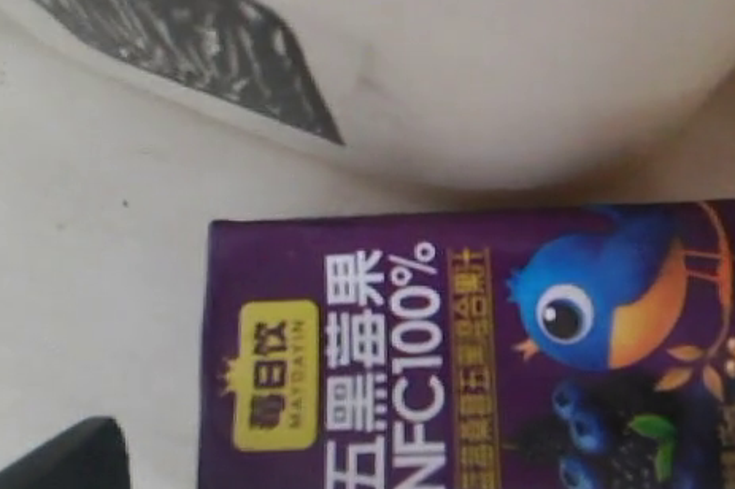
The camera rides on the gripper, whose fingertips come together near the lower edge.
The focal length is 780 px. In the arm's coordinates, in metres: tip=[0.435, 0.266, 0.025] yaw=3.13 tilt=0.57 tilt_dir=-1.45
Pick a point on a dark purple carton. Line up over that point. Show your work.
Dark purple carton: pixel (472, 375)
Where the gripper would land: (451, 470)
Gap right in the image ≈ 0.004 m
Gap up in the image ≈ 0.014 m
Image right, in the arm's axes = (cos(yaw), sin(yaw)) = (cos(3.13), sin(3.13)) = (-1.000, 0.012)
Image up, in the arm's axes = (-sin(yaw), cos(yaw)) = (-0.012, -1.000)
Move = gap right × image right + gap up × image up = 0.004 × (-1.000, 0.012) + 0.014 × (-0.012, -1.000) = (-0.004, -0.014) m
Target = tip + move = (0.435, 0.266) + (-0.004, -0.014) = (0.431, 0.252) m
Distance to move = √((-0.004)² + (-0.014)²) = 0.015 m
Already lined up (within 0.02 m)? 0.015 < 0.02, so yes
